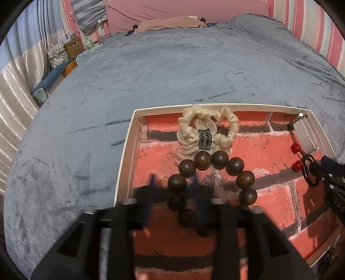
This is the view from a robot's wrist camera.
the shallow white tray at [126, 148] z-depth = 14 cm
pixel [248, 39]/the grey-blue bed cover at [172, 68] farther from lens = pixel [248, 39]
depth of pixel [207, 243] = 10 cm
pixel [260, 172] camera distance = 14 cm
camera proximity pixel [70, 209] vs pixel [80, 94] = pixel [70, 209]
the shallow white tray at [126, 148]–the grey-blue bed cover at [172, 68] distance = 26 cm
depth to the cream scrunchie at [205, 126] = 16 cm
